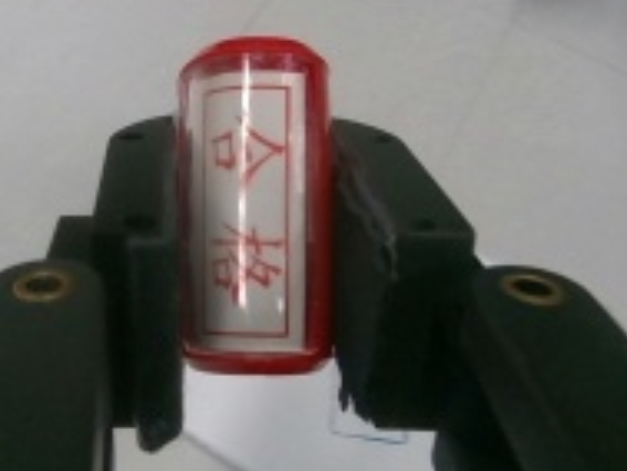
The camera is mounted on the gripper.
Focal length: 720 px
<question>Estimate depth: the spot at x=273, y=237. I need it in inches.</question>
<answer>4.0</answer>
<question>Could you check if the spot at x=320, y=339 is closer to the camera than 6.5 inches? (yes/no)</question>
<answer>yes</answer>
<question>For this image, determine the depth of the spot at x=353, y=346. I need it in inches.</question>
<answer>3.8</answer>
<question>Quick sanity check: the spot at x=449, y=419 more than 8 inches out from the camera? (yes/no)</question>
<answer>no</answer>
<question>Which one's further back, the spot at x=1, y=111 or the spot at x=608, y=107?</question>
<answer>spot at x=608, y=107</answer>
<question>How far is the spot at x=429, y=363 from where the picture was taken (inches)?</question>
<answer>3.6</answer>
